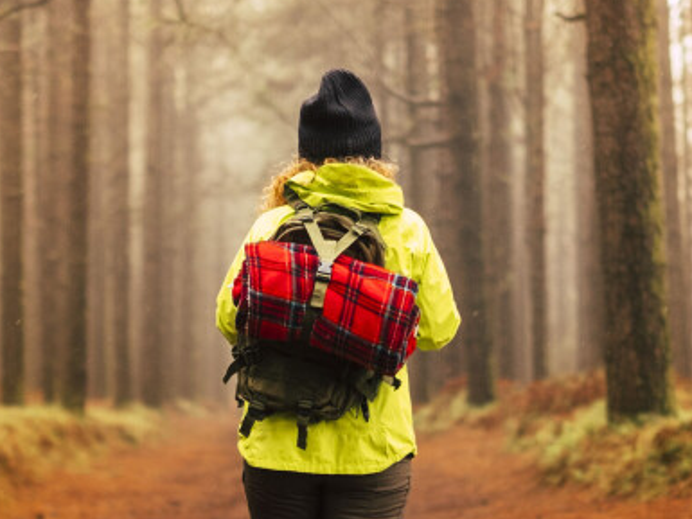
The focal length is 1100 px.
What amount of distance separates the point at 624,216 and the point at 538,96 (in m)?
12.9

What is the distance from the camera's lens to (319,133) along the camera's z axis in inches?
153

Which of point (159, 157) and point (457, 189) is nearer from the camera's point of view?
point (457, 189)

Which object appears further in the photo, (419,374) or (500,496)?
(419,374)

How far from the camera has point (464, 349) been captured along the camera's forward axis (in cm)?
2534

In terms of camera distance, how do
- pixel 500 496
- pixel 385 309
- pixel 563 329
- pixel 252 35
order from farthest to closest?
pixel 563 329 > pixel 252 35 > pixel 500 496 > pixel 385 309

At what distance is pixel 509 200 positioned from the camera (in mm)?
28690

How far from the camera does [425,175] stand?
119 ft

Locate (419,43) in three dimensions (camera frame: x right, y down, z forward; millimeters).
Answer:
(1924, -5605, 29137)

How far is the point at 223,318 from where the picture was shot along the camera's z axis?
3679 mm

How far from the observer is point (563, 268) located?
52.9 meters

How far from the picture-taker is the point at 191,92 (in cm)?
4176

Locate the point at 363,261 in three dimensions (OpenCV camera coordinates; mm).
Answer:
(59, 8, 3640)

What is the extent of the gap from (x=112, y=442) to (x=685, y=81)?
2062 centimetres

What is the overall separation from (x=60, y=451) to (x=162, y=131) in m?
19.1

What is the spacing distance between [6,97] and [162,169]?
34.0 feet

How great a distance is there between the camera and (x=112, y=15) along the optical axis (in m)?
34.3

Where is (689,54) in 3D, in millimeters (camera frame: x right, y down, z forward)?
(10328, -6137, 33546)

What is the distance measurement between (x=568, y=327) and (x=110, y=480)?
1825 inches

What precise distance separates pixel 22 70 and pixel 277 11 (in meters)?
11.5

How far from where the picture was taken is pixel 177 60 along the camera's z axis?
3908 cm

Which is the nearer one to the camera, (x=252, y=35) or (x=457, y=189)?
(x=457, y=189)

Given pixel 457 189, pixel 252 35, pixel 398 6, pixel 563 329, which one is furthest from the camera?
pixel 563 329
